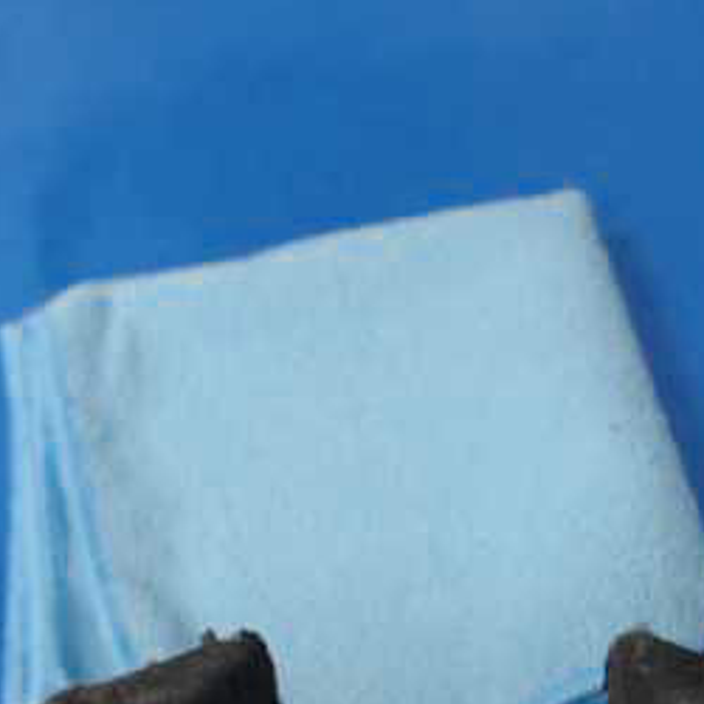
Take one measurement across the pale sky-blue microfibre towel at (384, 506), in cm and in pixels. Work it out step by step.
True size ≈ 14.8 cm
Opposite edges: (9, 583), (674, 447)
Size in pixels = √((674 − 9)² + (583 − 447)²) = 679 px
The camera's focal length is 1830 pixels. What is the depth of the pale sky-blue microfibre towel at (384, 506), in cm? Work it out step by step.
Distance = focal length × true size ÷ size in pixels = 1830 × 14.8 ÷ 679 = 39.9 cm
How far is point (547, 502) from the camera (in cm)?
39.2
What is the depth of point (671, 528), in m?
0.38
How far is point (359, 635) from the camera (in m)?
0.38
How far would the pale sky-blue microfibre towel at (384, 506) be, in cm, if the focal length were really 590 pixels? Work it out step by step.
Distance = focal length × true size ÷ size in pixels = 590 × 14.8 ÷ 679 = 12.9 cm
